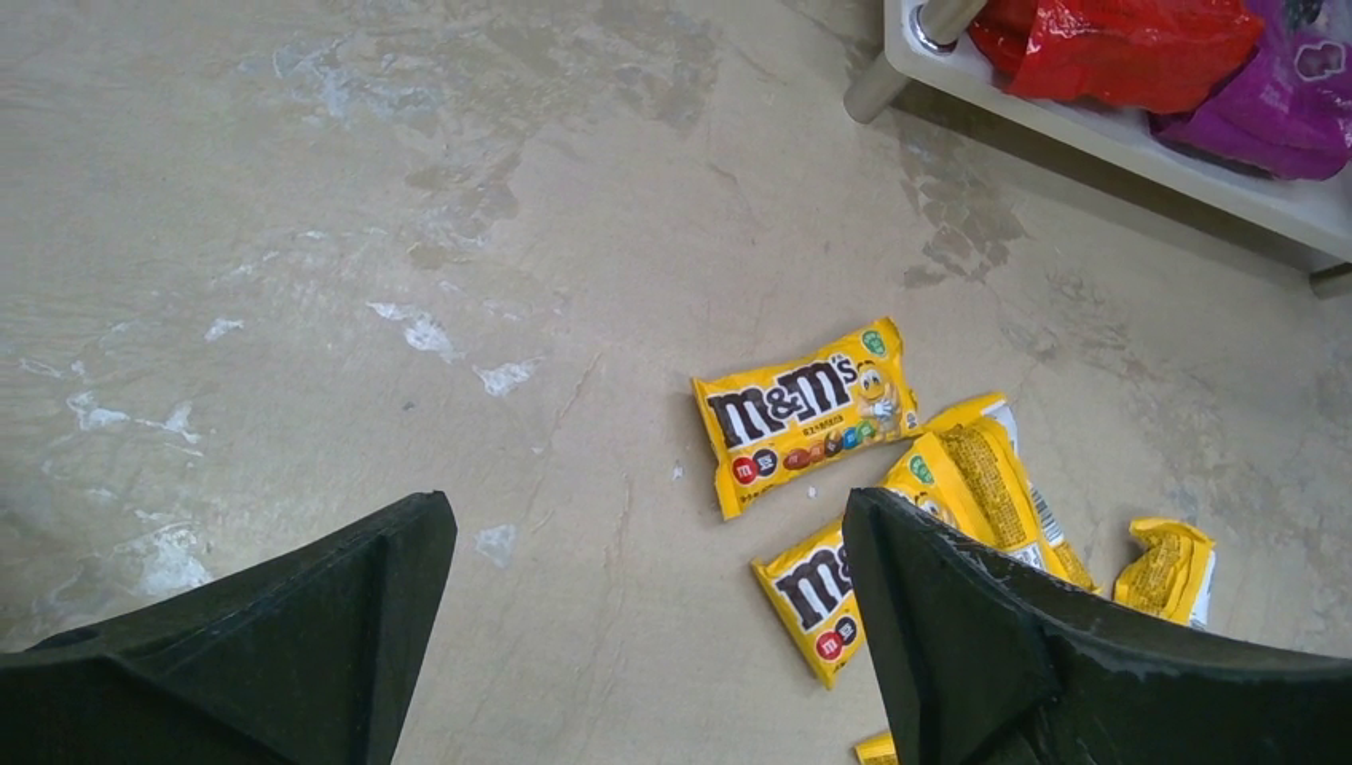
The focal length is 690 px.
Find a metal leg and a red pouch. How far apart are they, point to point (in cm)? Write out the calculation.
Metal leg: at (880, 83), depth ≈ 38.8 cm
Red pouch: at (1142, 54), depth ≈ 33.7 cm
Gap across the image ≈ 11.6 cm
Depth gap = 38.8 - 33.7 = 5.1 cm
Straight-line distance = sqrt(gap across the image^2 + depth gap^2) = sqrt(11.6^2 + 5.1^2) = 12.7 cm
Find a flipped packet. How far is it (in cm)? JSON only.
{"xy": [796, 413], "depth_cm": 32.0}
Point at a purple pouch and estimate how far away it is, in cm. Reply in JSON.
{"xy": [1269, 123], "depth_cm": 38.2}
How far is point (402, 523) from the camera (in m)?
0.122
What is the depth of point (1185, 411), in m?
0.462
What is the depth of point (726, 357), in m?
0.338
